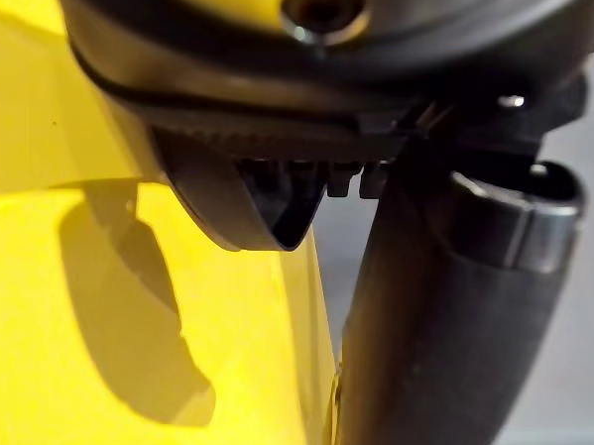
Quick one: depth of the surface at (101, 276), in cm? ~9.9 centimetres
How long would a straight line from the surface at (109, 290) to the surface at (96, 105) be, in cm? ~6.7 centimetres
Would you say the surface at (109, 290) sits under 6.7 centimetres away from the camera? no
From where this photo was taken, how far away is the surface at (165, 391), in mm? ~113 millimetres
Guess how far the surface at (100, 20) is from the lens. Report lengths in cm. ~4.7 centimetres
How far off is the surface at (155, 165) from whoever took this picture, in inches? ~5.4 inches
